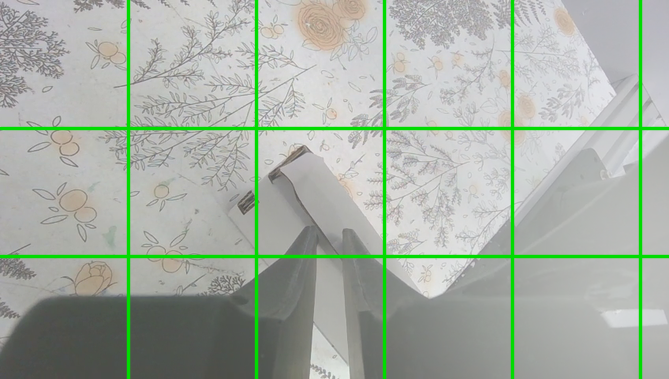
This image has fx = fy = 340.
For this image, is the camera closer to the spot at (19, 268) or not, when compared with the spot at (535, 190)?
Yes

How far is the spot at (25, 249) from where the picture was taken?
6.7 inches

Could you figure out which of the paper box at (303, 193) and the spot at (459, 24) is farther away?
The spot at (459, 24)

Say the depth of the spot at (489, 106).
13.6 inches

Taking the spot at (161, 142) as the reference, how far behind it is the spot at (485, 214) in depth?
4.1 inches

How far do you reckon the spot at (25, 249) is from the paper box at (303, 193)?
5.9 inches

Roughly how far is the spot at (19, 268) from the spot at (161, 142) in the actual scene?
3.7 inches

